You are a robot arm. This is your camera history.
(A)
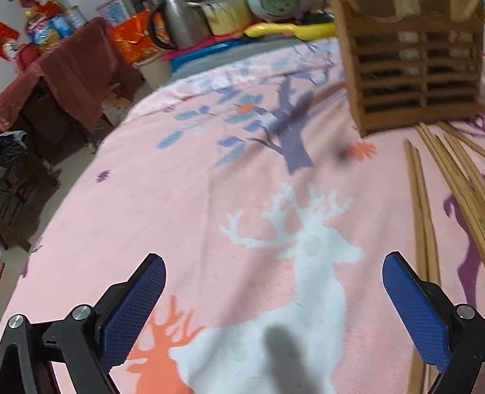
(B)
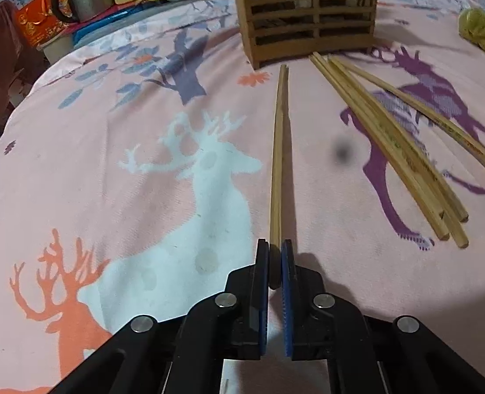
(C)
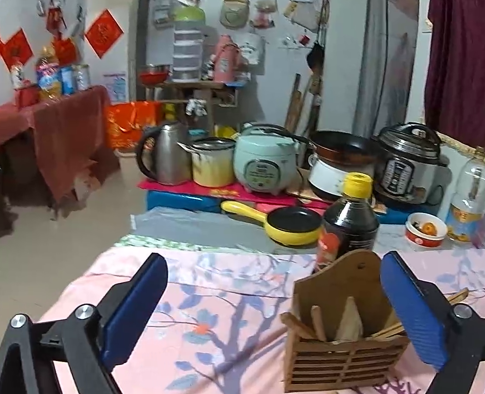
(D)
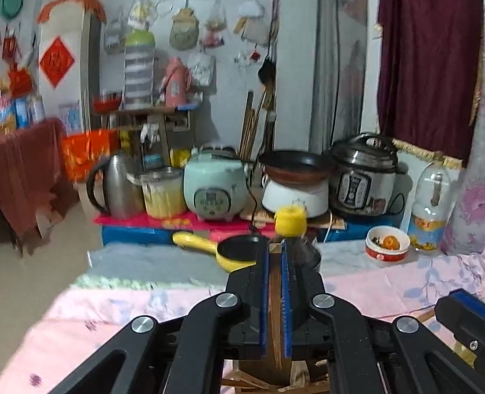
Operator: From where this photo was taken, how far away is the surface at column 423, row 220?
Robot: About 59.6 centimetres.
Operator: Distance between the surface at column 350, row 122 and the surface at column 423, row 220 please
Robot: Just about 174.1 centimetres.
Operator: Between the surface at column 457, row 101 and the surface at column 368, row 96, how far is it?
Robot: 67.2 centimetres
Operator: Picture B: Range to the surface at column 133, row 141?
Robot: Looks like 20.6 centimetres.
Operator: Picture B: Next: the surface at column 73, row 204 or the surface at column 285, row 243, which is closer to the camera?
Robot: The surface at column 285, row 243 is in front.
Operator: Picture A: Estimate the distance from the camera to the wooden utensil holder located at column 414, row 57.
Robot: Roughly 17.7 centimetres.
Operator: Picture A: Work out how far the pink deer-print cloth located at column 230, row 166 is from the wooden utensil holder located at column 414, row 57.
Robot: The distance is about 20.4 centimetres.
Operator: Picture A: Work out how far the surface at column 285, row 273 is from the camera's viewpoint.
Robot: It's roughly 17.1 centimetres from the lens.
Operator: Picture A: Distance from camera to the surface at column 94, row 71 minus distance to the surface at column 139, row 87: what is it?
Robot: Looks like -57.2 centimetres.
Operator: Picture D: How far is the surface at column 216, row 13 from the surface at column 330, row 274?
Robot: roughly 220.6 centimetres
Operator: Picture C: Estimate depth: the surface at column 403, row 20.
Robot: The depth is 161.4 centimetres.
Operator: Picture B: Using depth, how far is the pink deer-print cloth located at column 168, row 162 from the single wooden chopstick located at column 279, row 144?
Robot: About 7.8 centimetres.
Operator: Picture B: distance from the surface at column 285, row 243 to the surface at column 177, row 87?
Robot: Straight line: 19.8 centimetres.
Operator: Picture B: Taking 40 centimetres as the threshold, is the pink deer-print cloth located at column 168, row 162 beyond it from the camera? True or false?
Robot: false
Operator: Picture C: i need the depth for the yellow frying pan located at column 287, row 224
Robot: I'd estimate 66.8 centimetres.
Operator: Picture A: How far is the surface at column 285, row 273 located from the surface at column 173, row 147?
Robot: About 23.2 centimetres.
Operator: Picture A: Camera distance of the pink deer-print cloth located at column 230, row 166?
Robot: Estimated at 26.3 centimetres.
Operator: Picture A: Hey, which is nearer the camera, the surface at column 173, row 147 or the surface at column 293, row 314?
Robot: The surface at column 293, row 314 sits closer.
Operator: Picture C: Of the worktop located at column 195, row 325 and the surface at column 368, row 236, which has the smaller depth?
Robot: Should be the surface at column 368, row 236.
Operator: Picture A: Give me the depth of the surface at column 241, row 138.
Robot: Close to 29.3 centimetres.
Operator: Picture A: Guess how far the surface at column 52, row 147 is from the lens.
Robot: It's 190.1 centimetres away.
